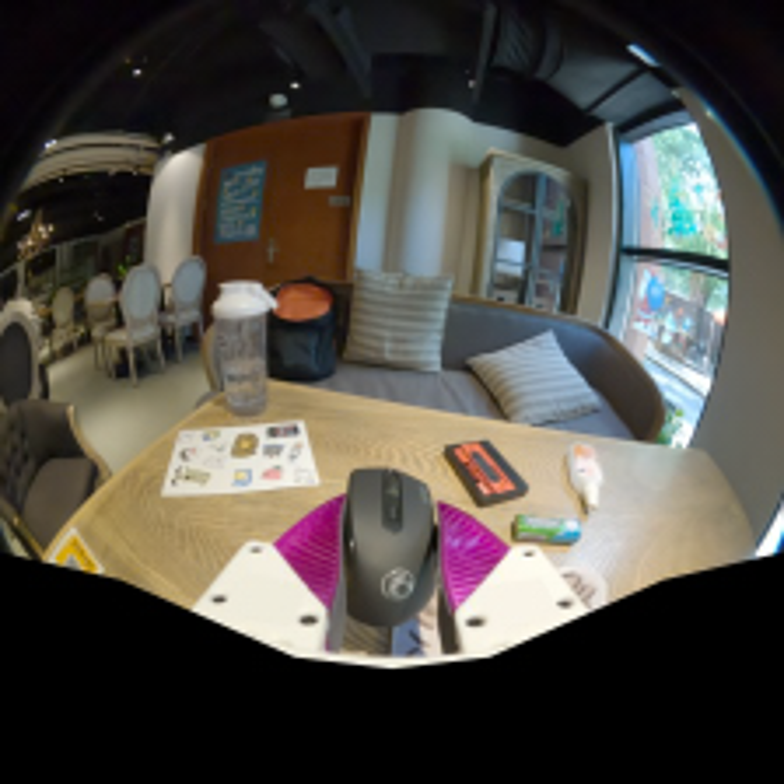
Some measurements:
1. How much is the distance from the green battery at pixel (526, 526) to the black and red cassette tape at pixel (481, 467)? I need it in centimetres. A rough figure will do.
12
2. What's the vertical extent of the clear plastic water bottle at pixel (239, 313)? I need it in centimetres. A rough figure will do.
22
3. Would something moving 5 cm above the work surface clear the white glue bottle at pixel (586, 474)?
yes
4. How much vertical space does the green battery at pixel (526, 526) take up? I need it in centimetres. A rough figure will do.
2
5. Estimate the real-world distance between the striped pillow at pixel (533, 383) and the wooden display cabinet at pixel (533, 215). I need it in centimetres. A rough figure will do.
160
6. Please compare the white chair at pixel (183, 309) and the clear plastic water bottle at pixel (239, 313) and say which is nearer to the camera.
clear plastic water bottle
